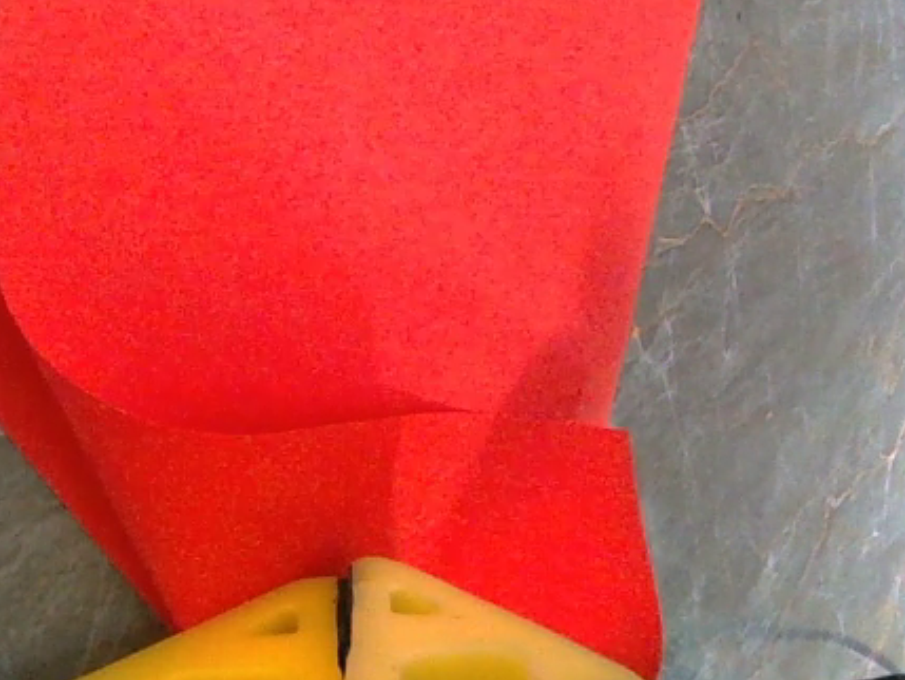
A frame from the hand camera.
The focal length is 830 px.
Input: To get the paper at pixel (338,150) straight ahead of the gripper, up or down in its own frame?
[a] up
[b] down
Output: [a] up
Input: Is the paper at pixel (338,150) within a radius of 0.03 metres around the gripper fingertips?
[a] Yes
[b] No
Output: [b] No
